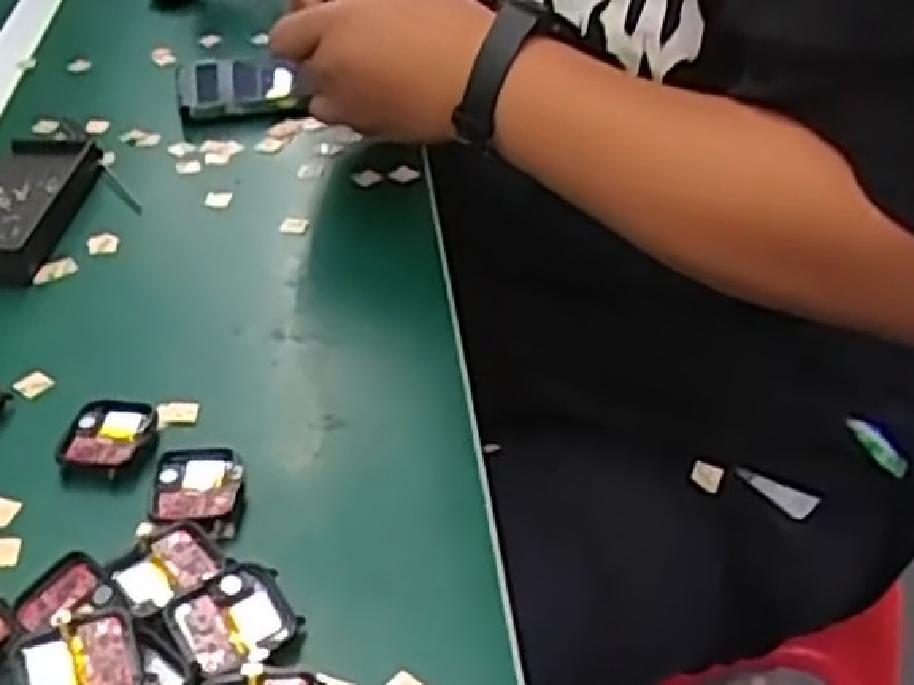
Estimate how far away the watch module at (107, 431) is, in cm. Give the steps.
Edges: (64, 435), (156, 435)
True size ≈ 4.2 cm
Size in the image = 156 - 64 = 92 px
Focal length ≈ 1120 px
Distance = focal length * true size / size in the image = 1120 * 4.2 / 92 = 51.1 cm
